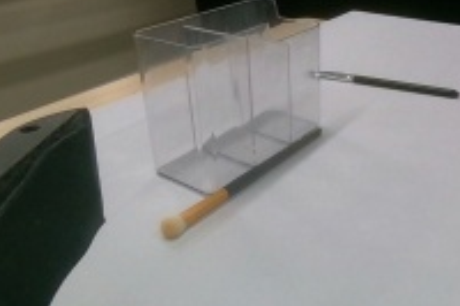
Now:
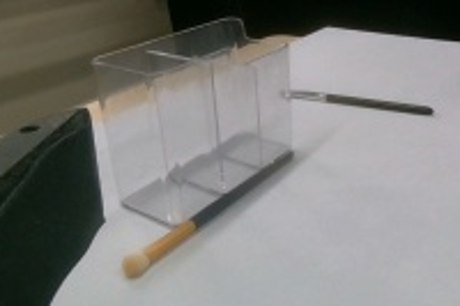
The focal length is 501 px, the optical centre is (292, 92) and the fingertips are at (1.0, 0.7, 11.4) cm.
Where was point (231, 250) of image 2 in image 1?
[262, 219]
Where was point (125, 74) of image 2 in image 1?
[166, 47]
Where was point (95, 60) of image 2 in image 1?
[136, 34]
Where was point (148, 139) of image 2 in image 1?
[184, 111]
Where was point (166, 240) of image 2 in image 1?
[202, 206]
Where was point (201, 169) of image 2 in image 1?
[234, 141]
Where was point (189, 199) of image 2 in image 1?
[222, 169]
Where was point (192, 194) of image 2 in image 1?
[224, 165]
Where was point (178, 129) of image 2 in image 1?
[214, 103]
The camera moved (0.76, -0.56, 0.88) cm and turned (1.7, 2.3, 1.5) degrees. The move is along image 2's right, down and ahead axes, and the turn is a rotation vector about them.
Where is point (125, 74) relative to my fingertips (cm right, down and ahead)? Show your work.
Match in image 1: (166, 47)
Lens distortion: small
Without the rotation = (166, 47) rotated by (-1.7, -2.3, -1.5) degrees = (144, 65)
Parallax in x = 144 - 125 = 19 px
Pixels from centre = 144 - 292 = -148 px
Depth = (focal length · move right - pixels from centre · move ahead) / parallax = (501 · 0.76 - (-148) · 0.88) / 19 = (380.76 - (-130.24)) / 19 = 511 / 19 = 26.9 cm
Right of the camera = (x - centre x) · depth / focal length = (125 - 292) · 26.9 / 501 = -9.0 cm
Down from the camera = (y - centre y) · depth / focal length = (74 - 92) · 26.9 / 501 = -1.0 cm
From the fingertips = (right, down, depth) - fingertips = (-9.0, -1.0, 26.9) - (1.0, 0.7, 11.4) = (-10.0, -1.7, 15.5) cm
Is that point where the fingertips would close? no
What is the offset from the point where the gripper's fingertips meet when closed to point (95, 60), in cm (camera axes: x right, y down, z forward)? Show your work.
Match in image 1: (136, 34)
Lens distortion: small
Without the rotation = (136, 34) rotated by (-1.7, -2.3, -1.5) degrees = (113, 53)
Parallax in x = 113 - 95 = 18 px
Pixels from centre = 113 - 292 = -179 px
Depth = (focal length · move right - pixels from centre · move ahead) / parallax = (501 · 0.76 - (-179) · 0.88) / 18 = (380.76 - (-157.52)) / 18 = 538.28 / 18 = 29.9 cm
Right of the camera = (x - centre x) · depth / focal length = (95 - 292) · 29.9 / 501 = -11.8 cm
Down from the camera = (y - centre y) · depth / focal length = (60 - 92) · 29.9 / 501 = -1.9 cm
From the fingertips = (right, down, depth) - fingertips = (-11.8, -1.9, 29.9) - (1.0, 0.7, 11.4) = (-12.8, -2.6, 18.5) cm
Is that point where the fingertips would close? no
